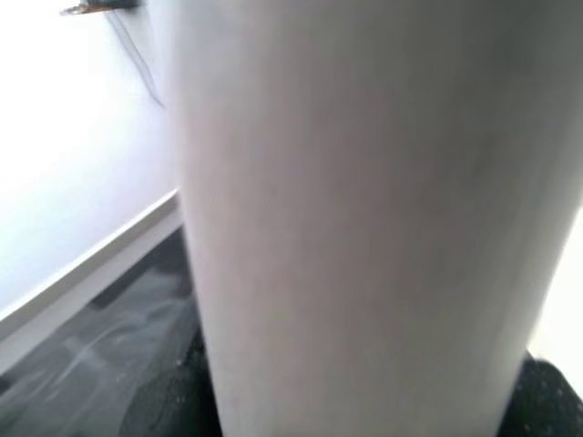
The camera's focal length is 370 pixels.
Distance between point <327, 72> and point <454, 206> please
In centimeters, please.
2.1 centimetres.
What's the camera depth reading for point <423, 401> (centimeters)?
5.5 centimetres.
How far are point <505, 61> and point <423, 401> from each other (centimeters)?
4.7 centimetres.
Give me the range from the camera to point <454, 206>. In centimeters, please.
4.4 centimetres.
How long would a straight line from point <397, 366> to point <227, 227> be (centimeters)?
3.0 centimetres.
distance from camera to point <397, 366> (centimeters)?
5.1 centimetres.
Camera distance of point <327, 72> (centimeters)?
4.3 centimetres.
